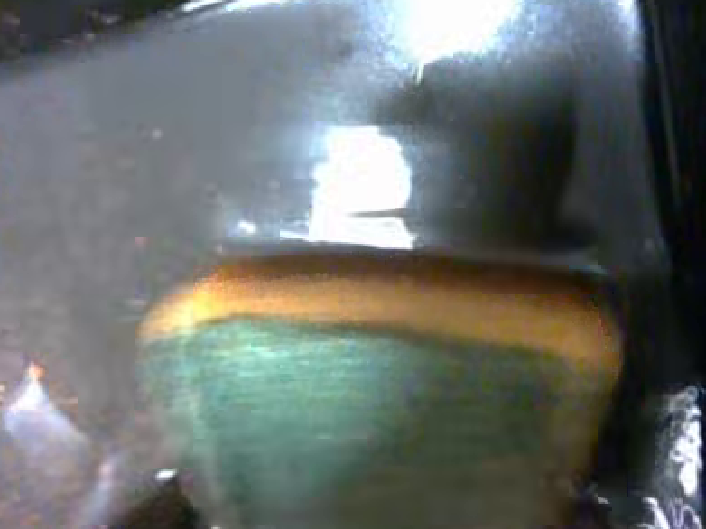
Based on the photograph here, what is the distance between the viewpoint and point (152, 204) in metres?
0.094

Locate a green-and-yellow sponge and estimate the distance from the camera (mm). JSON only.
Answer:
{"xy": [385, 398], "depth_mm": 68}

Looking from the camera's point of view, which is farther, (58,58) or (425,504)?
(58,58)

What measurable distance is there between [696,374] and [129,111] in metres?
0.094

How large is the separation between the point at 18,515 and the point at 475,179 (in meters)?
0.106

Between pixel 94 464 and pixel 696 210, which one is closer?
pixel 696 210

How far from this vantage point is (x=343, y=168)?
8.7 centimetres

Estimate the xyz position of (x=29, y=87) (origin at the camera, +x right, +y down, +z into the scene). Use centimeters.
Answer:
(-5.2, -2.8, 9.4)

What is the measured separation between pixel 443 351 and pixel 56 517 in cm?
8.9

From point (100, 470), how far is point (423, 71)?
0.294 ft

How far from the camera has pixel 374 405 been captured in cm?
6.9

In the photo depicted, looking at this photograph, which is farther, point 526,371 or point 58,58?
point 58,58

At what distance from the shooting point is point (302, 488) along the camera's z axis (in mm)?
73

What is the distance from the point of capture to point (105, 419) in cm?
10.5

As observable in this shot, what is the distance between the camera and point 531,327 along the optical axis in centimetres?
6.8

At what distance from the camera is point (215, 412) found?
74mm

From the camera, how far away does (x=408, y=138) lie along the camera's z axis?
3.33 inches

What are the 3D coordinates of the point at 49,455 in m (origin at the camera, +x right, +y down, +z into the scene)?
(-0.056, 0.036, 0.109)
